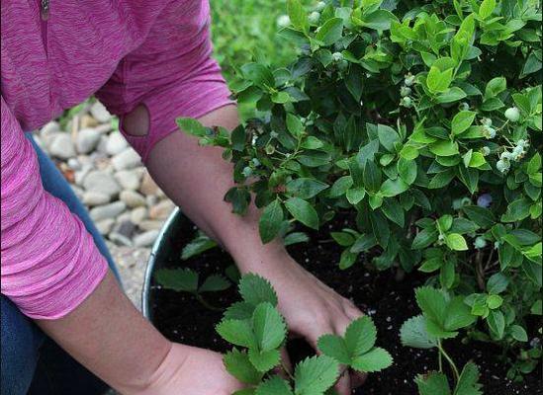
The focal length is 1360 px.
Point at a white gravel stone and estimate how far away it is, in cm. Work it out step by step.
Location: (101, 183)
Edge pixels: (85, 177), (120, 189)
Size in pixels = √((120 - 85)² + (189 - 177)²) = 37 px
True size ≈ 7.1 cm
Distance = focal length · true size / size in pixels = 1360 · 7.1 / 37 = 261.0 cm
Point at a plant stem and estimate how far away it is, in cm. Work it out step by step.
Location: (449, 360)
Edge pixels: (438, 341), (457, 381)
Size in pixels = √((457 - 438)² + (381 - 341)²) = 44 px
True size ≈ 5.3 cm
Distance = focal length · true size / size in pixels = 1360 · 5.3 / 44 = 163.8 cm
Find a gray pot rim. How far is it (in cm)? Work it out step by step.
Location: (153, 263)
Edge pixels: (143, 316), (176, 207)
Size in pixels = √((176 - 143)² + (316 - 207)²) = 114 px
True size ≈ 14.7 cm
Distance = focal length · true size / size in pixels = 1360 · 14.7 / 114 = 175.4 cm
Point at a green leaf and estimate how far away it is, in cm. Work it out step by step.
Location: (268, 327)
Edge pixels: (264, 302), (272, 349)
Size in pixels = √((272 - 264)² + (349 - 302)²) = 48 px
True size ≈ 5.3 cm
Distance = focal length · true size / size in pixels = 1360 · 5.3 / 48 = 150.2 cm
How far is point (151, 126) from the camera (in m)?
1.781
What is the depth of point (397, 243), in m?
1.555
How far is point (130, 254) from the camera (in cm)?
247.9
